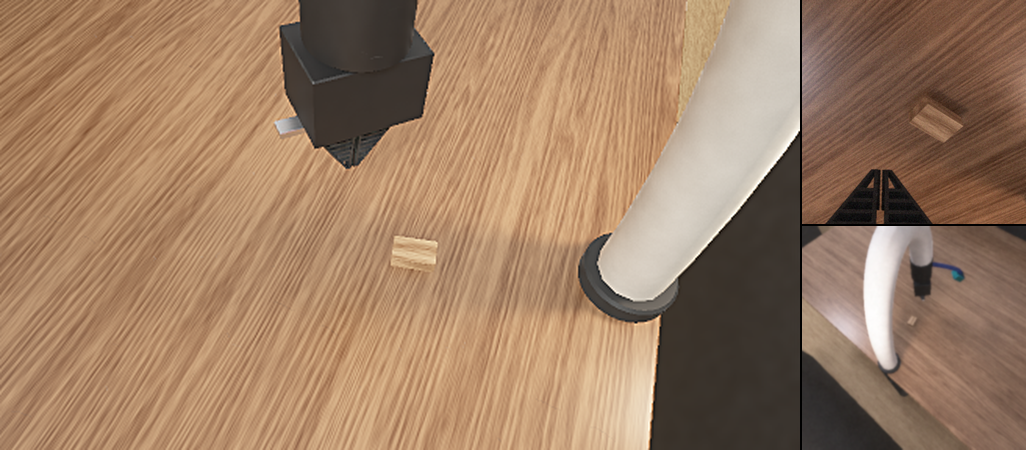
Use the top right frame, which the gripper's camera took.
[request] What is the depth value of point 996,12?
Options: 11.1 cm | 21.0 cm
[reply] 21.0 cm
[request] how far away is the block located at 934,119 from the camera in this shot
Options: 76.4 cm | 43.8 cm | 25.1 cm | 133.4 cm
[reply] 25.1 cm
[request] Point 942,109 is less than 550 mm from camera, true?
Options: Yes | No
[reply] Yes
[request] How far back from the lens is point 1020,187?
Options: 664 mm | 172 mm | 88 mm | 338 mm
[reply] 338 mm
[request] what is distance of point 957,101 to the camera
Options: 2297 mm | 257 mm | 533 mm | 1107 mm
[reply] 257 mm
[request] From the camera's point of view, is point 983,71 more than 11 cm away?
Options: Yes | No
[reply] Yes
